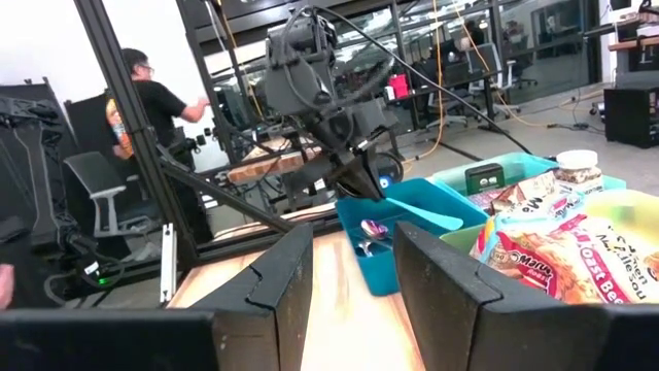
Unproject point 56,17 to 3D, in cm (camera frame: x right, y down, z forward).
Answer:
(-255.9, -155.8, 312.9)

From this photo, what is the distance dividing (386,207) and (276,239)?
236 millimetres

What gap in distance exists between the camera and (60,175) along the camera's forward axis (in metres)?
0.72

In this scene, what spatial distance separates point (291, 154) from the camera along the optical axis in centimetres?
166.2

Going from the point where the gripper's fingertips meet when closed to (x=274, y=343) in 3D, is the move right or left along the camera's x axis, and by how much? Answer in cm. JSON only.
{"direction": "left", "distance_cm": 2.0}

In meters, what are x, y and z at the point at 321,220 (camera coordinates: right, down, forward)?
(-0.013, 0.080, 0.719)

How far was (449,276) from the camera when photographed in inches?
2.71

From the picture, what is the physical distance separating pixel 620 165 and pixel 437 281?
318.8cm

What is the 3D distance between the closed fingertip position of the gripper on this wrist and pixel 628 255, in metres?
0.29

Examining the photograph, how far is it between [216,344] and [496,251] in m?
0.35

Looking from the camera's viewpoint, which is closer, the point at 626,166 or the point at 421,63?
the point at 626,166

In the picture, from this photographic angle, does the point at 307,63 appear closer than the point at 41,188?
Yes

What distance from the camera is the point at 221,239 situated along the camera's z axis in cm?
77.1

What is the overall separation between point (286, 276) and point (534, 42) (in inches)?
214.57

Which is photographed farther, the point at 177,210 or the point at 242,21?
the point at 242,21

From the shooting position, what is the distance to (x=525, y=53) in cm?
442.0

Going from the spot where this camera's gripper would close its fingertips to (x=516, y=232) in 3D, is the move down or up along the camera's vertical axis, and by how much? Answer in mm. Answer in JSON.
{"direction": "down", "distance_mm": 27}

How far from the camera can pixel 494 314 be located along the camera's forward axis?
0.06m

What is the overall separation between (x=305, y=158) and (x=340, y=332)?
4.078ft

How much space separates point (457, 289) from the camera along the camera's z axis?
6.6cm

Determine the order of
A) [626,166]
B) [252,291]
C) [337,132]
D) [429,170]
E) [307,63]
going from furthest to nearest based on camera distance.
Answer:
1. [429,170]
2. [626,166]
3. [337,132]
4. [307,63]
5. [252,291]

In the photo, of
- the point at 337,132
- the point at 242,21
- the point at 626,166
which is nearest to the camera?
the point at 337,132

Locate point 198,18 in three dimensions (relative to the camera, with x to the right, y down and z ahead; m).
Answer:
(-1.309, -1.662, 3.366)

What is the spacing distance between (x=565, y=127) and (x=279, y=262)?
4.36 metres

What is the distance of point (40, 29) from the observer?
3.08 m

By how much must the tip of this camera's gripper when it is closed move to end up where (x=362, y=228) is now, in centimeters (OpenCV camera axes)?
(5.6, 6.7, 52.0)

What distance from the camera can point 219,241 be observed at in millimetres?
754
